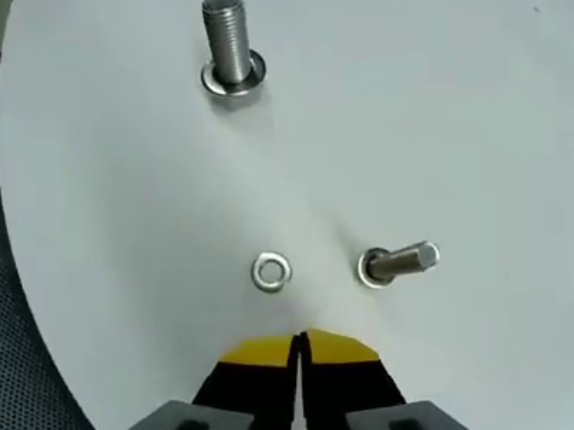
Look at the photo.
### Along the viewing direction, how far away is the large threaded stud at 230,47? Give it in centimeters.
~12.8 centimeters

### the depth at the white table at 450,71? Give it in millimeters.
~181 millimeters

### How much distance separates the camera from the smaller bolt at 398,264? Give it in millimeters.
~101 millimeters

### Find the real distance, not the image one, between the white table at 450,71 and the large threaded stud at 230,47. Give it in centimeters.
~15.6 centimeters

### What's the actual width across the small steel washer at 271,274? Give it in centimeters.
~1.9 centimeters

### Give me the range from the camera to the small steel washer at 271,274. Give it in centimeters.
~14.0 centimeters

